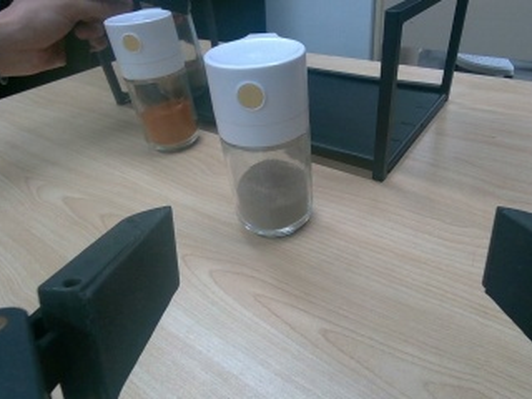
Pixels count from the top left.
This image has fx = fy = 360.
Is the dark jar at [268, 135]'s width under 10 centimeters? Yes
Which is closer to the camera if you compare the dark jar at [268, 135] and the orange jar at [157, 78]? The dark jar is nearer the lens.
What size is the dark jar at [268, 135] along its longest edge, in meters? Maybe 0.142 meters.
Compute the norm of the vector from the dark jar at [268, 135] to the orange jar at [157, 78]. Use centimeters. Roughly 19.2 centimeters in a straight line.
